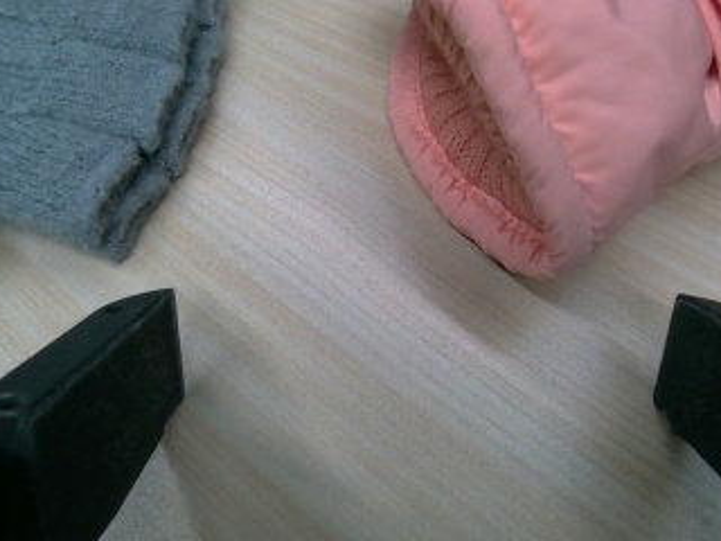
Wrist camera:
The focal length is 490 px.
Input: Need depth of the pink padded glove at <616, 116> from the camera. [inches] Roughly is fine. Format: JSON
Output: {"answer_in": 3}
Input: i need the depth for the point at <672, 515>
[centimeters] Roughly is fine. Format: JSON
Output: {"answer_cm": 9}
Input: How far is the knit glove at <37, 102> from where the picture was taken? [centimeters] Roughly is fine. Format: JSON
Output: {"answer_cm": 12}
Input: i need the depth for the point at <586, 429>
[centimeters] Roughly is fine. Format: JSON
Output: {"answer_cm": 9}
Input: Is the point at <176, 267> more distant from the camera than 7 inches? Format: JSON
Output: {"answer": false}
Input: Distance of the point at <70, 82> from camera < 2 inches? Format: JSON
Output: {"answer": false}
